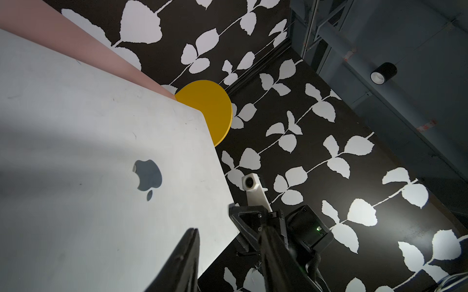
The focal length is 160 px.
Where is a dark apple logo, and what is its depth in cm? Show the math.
Position in the image: (147, 170)
Endpoints: (144, 161), (151, 188)
Size in pixels = √((151 − 144)² + (188 − 161)²) = 28 px
True size ≈ 3.0 cm
Depth = focal length × true size / size in pixels = 160 × 3.0 / 28 = 17.1 cm
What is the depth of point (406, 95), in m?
1.745
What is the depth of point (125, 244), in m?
0.135
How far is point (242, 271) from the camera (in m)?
0.712
